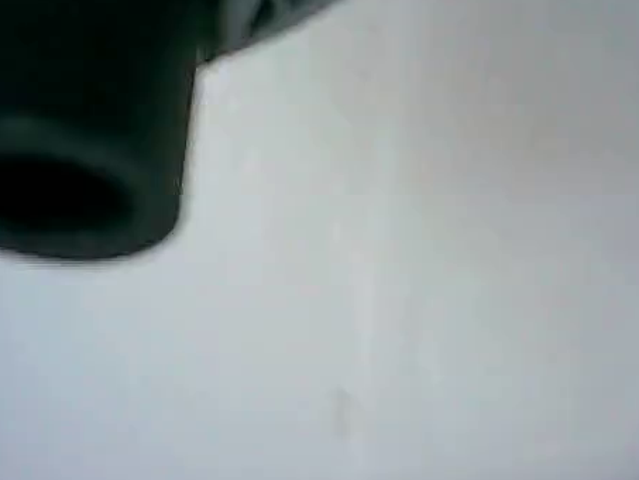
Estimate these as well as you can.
Q1. Looking at this photo, what's the depth of the spot at column 335, row 445? Use centimeters. Return JSON.
A1. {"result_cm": 28.1}

Q2. Find the depth of the spot at column 306, row 465. Use centimeters. Return JSON.
A2. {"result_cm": 27.8}

Q3. quick q: the spot at column 30, row 431 under 20 cm from the cam? Return JSON.
A3. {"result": false}

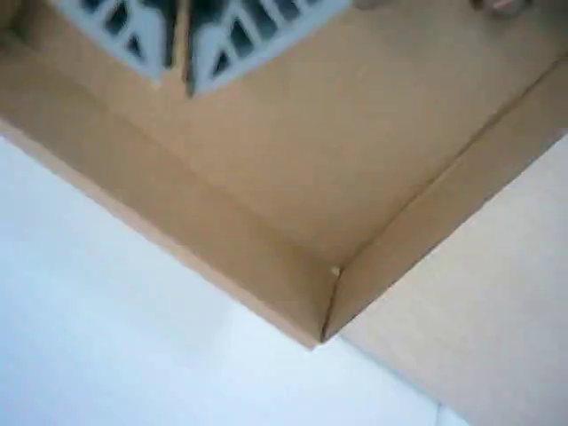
Q4. Looking at this photo, what's the depth of the spot at column 169, row 359? Use centimeters. Return JSON.
A4. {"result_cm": 28.6}

Q5. Find the depth of the spot at column 123, row 248. Use centimeters. Return JSON.
A5. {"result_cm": 29.5}

Q6. quick q: the spot at column 145, row 255 under 50 cm from the cam? Return JSON.
A6. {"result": true}

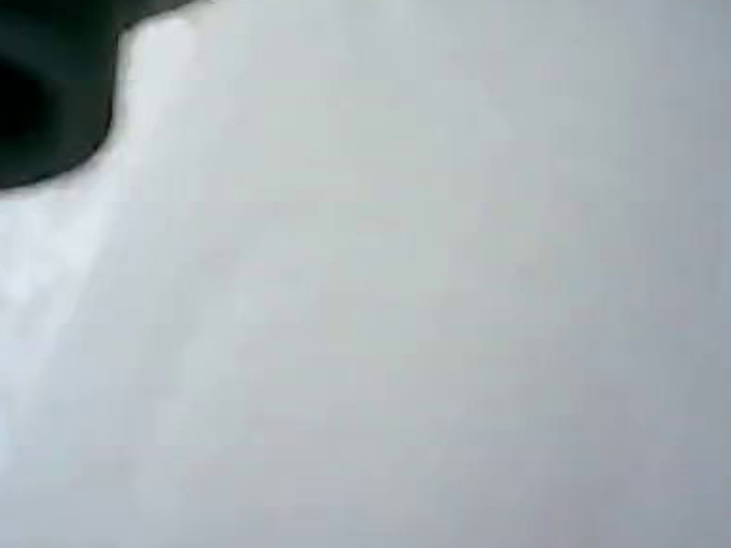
Q7. Looking at this photo, what's the depth of the spot at column 558, row 183? Use centimeters. Return JSON.
A7. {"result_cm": 24.1}

Q8. Find the depth of the spot at column 587, row 200. Use centimeters. Return JSON.
A8. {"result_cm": 24.3}

Q9. quick q: the spot at column 551, row 453 under 20 cm from the cam? Return JSON.
A9. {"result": false}

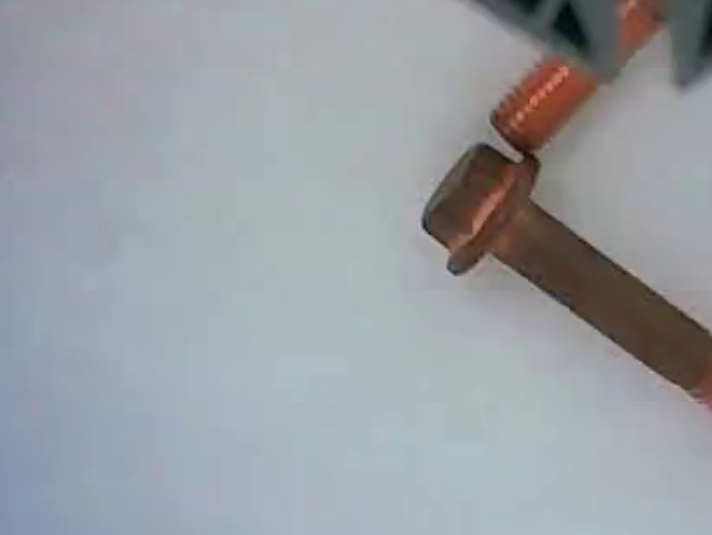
Q10. Looking at this photo, what's the depth of the spot at column 243, row 188? Use centimeters. Return JSON.
A10. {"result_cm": 25.0}

Q11. Find the depth of the spot at column 247, row 277. Use centimeters. Return JSON.
A11. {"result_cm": 25.0}

Q12. quick q: the spot at column 381, row 350 under 34 cm from the cam? Return JSON.
A12. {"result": true}

